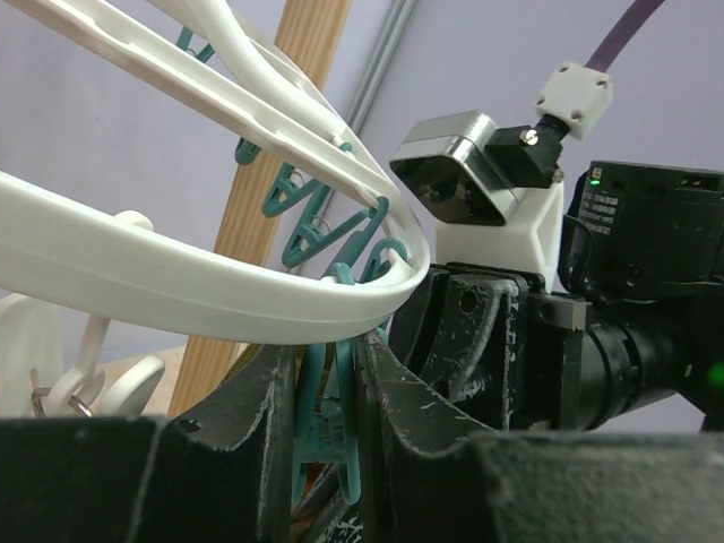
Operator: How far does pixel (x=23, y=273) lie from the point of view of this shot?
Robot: 0.063 m
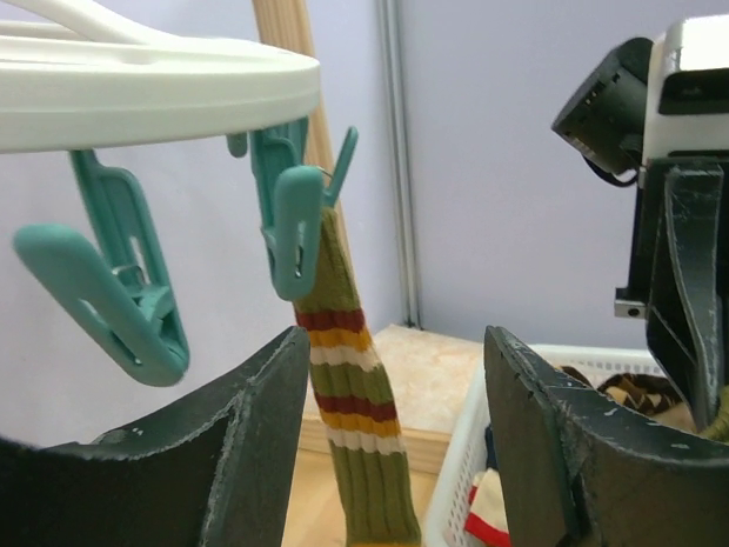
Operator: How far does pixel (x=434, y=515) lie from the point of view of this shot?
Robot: 0.381 m
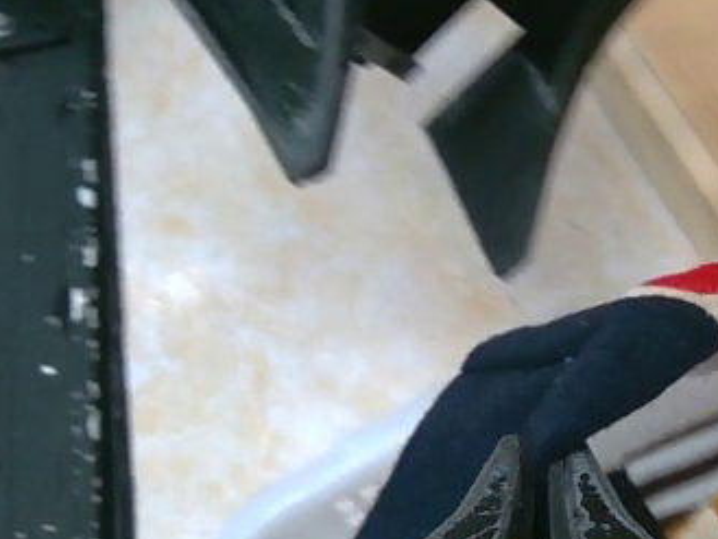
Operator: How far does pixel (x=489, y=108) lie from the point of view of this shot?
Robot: 0.337 m
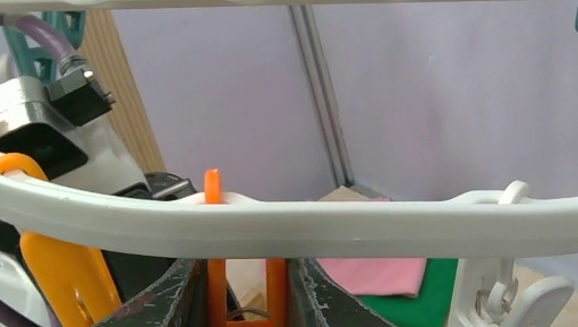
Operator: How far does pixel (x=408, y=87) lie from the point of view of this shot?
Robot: 0.732 m
